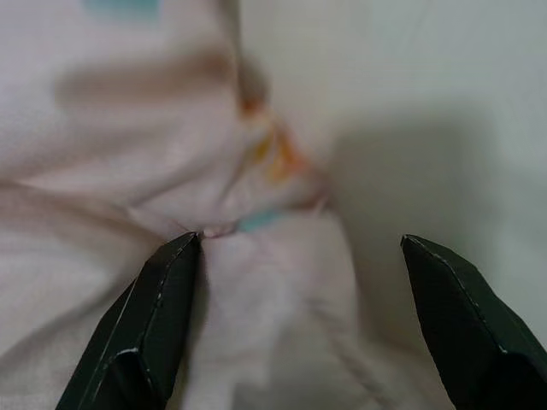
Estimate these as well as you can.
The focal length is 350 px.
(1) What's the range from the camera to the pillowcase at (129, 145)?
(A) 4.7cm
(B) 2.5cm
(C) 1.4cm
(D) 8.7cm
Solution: D
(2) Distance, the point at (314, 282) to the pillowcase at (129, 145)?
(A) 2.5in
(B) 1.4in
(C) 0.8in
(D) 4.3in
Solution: A
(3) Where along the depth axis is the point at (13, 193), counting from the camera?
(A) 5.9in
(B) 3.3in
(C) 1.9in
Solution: B
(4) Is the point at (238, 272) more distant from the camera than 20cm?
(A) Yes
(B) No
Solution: B
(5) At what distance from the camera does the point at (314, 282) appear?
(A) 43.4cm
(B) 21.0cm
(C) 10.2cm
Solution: C
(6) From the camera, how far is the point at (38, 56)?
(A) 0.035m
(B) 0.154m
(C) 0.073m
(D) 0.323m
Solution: C
